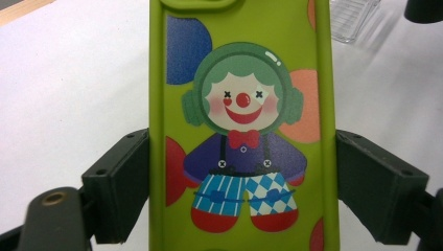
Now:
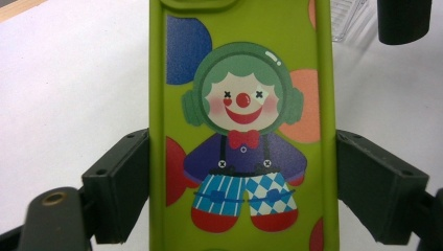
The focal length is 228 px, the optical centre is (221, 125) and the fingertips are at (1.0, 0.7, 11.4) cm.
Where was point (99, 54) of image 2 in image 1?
[111, 52]
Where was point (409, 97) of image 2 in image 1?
[420, 100]
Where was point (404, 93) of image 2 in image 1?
[416, 95]
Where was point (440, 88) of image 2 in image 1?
out of view
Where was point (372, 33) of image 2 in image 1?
[383, 35]
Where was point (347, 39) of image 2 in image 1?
[358, 40]
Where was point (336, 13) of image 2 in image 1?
[348, 15]
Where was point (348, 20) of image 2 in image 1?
[360, 22]
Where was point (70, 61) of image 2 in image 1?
[82, 58]
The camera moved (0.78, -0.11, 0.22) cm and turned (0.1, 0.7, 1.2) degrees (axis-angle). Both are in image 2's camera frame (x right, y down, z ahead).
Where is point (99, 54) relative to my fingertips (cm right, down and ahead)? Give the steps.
Same point in image 1: (111, 52)
Lens distortion: small
Without the rotation = (111, 52) rotated by (-0.1, -0.7, -1.2) degrees = (106, 54)
Parallax in x = 106 - 99 = 7 px, too small to triangulate
Depth by eye: about 24.6 cm
Right of the camera = (x - centre x) * depth / focal length = (99 - 221) * 24.6 / 228 = -13.2 cm
Down from the camera = (y - centre y) * depth / focal length = (54 - 125) * 24.6 / 228 = -7.7 cm
Offset = (right, down, depth) - fingertips = (-13.2, -7.7, 24.6) - (1.0, 0.7, 11.4) = (-14.2, -8.4, 13.2) cm
Would the fingertips close on that exact spot? no
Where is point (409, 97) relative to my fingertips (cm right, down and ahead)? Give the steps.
Same point in image 1: (420, 100)
Lens distortion: small
Without the rotation = (420, 100) rotated by (-0.1, -0.7, -1.2) degrees = (415, 97)
Parallax in x = 415 - 409 = 6 px, too small to triangulate
Depth by eye: about 20.2 cm
Right of the camera = (x - centre x) * depth / focal length = (409 - 221) * 20.2 / 228 = 16.7 cm
Down from the camera = (y - centre y) * depth / focal length = (97 - 125) * 20.2 / 228 = -2.5 cm
Offset = (right, down, depth) - fingertips = (16.7, -2.5, 20.2) - (1.0, 0.7, 11.4) = (15.7, -3.2, 8.8) cm
Would the fingertips close on that exact spot? no
